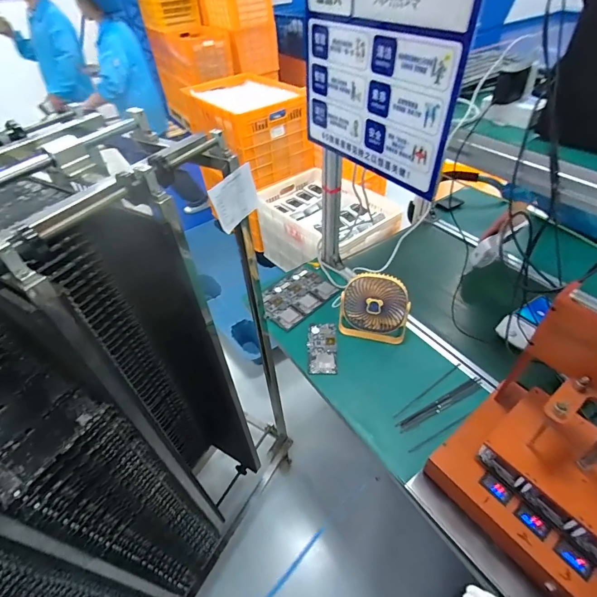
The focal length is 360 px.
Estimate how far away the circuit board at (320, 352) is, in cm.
90.5
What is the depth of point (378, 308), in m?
0.85
